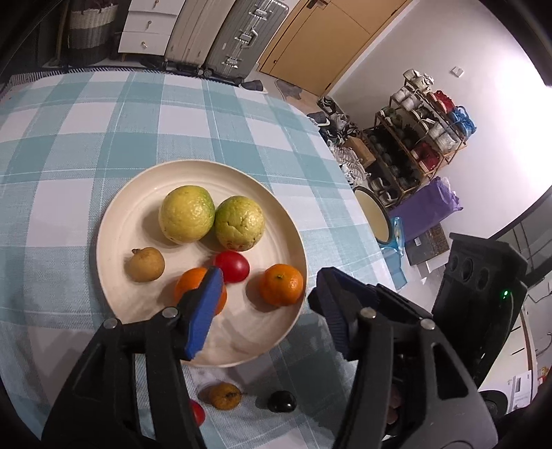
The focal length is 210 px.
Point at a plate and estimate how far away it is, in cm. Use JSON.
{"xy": [250, 326], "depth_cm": 20.0}
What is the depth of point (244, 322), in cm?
20.1
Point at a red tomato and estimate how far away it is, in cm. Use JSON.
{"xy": [234, 265], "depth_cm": 20.0}
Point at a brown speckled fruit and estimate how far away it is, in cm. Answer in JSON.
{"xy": [225, 396], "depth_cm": 13.3}
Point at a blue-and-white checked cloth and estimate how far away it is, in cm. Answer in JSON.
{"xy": [173, 122], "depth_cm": 29.7}
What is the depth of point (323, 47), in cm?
179.2
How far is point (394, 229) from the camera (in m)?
0.974
